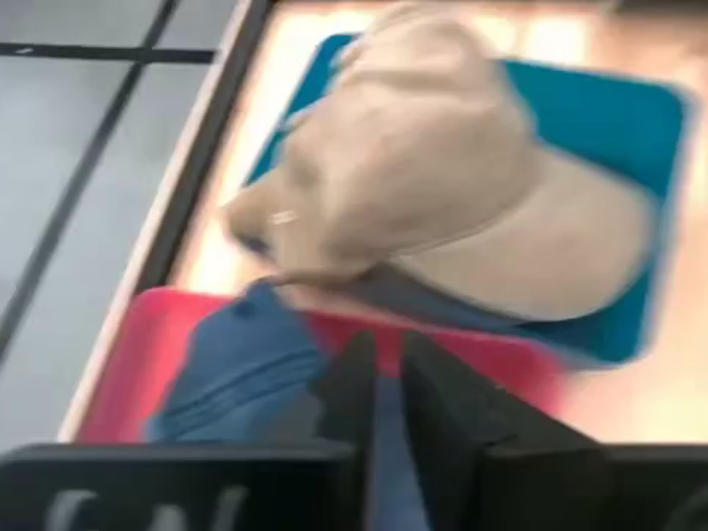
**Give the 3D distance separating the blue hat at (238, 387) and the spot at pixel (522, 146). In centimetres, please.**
Around 19.1 cm, point to point.

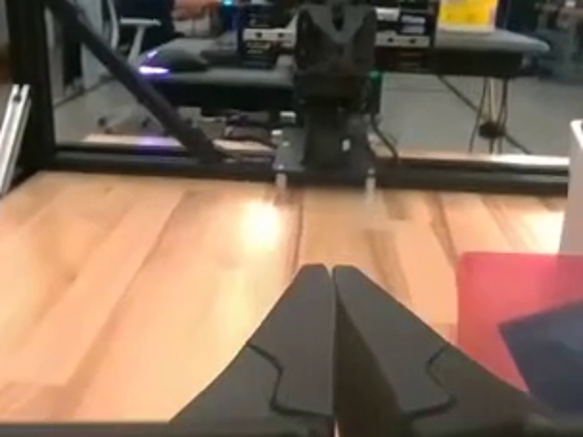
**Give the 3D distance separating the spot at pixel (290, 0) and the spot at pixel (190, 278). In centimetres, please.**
Around 27.9 cm, point to point.

